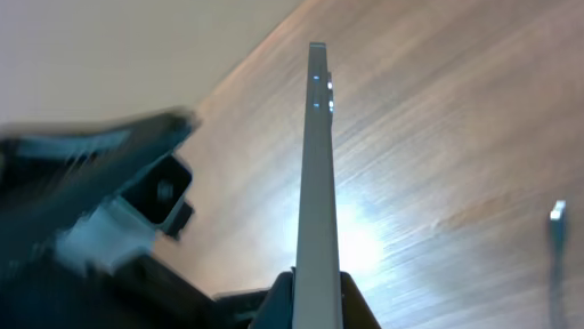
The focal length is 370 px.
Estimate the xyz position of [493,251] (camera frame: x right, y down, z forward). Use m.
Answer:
(0.202, 0.087, 0.358)

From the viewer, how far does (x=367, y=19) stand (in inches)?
18.96

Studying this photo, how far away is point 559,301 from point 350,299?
347 mm

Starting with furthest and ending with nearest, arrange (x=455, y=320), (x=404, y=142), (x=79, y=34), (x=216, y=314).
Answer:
(x=79, y=34)
(x=404, y=142)
(x=455, y=320)
(x=216, y=314)

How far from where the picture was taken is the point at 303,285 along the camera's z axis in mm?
77

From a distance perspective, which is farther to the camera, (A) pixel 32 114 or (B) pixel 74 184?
(A) pixel 32 114

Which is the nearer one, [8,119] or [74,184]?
[74,184]

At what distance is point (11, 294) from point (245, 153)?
0.499m

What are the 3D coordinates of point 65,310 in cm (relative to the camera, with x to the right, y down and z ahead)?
(-7.9, 5.1, 13.5)

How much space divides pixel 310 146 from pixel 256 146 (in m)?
0.490

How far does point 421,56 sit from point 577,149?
7.49 inches

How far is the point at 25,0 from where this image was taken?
1.449 feet

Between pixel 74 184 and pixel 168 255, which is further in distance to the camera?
pixel 168 255

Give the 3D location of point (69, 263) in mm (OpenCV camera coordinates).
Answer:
(-86, 38, 150)

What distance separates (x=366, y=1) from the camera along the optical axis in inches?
19.12

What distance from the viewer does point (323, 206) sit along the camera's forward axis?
3.73 inches

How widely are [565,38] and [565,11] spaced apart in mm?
26

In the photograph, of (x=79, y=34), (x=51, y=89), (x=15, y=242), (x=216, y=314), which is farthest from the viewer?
(x=51, y=89)

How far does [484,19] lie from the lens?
38.2 centimetres

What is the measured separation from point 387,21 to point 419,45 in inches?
2.35

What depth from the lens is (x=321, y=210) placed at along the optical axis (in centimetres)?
9.3

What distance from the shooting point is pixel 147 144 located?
0.098 m

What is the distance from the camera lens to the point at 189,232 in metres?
0.699
